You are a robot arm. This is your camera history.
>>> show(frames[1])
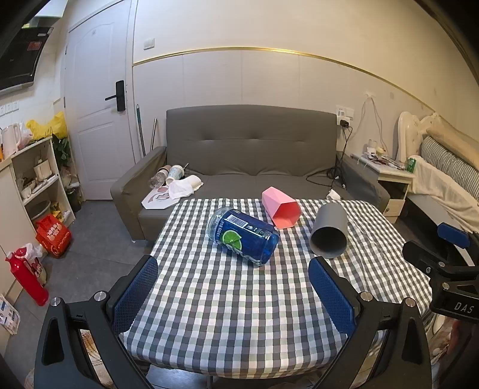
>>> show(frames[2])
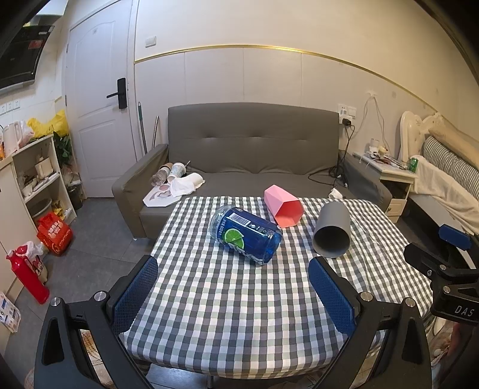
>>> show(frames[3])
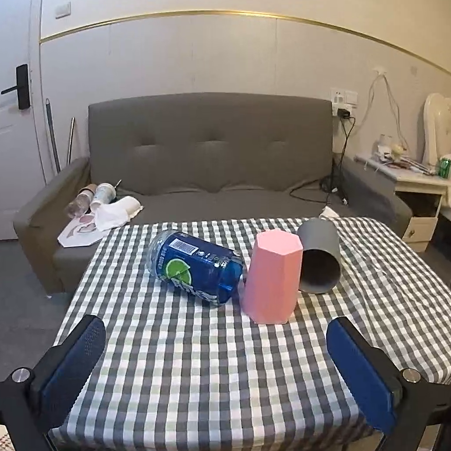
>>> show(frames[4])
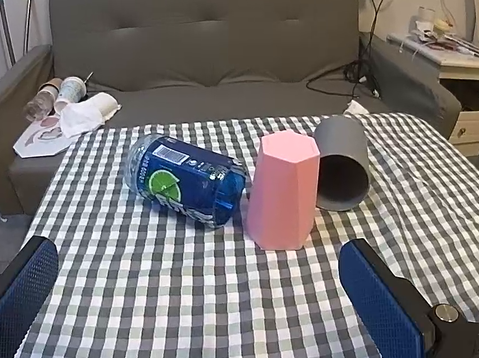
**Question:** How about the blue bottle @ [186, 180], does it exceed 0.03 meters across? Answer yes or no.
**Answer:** yes

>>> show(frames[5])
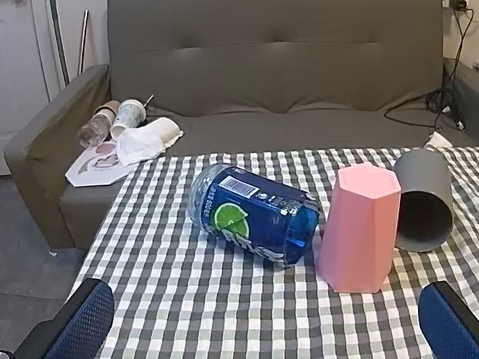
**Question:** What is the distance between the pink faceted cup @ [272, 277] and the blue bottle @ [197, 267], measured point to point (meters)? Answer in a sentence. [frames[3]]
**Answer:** In the real scene, the pink faceted cup @ [272, 277] and the blue bottle @ [197, 267] are separated by 0.087 meters, point to point.

